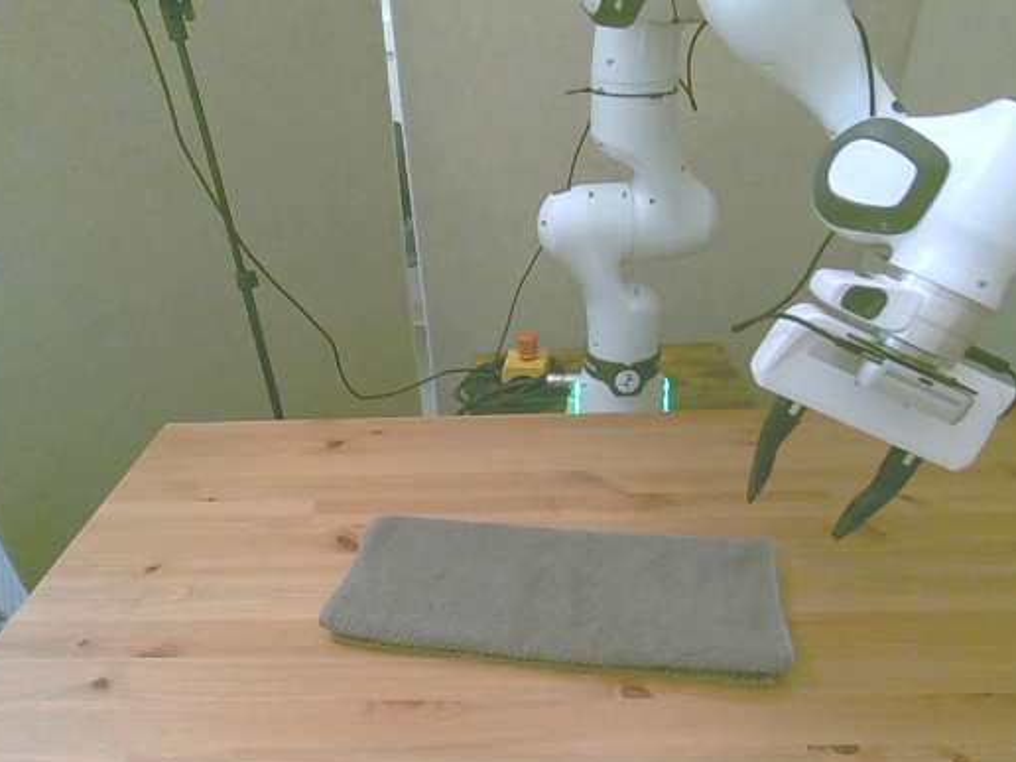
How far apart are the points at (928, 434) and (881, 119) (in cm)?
25.0
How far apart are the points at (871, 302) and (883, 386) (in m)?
0.075
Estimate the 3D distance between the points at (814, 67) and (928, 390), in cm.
32.6
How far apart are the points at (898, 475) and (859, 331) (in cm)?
13.8
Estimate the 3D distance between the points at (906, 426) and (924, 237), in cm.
14.9
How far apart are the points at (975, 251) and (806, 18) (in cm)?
27.8
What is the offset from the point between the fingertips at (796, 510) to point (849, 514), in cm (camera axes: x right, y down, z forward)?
4.2, 0.3, -1.2
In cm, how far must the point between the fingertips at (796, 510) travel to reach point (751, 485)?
4.9
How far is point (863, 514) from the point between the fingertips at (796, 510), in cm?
5.5
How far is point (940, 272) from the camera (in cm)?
56.7
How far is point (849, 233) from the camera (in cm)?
62.7
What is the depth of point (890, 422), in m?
0.632
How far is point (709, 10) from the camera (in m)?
0.716
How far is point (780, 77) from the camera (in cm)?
72.9
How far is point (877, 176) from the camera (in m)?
0.587
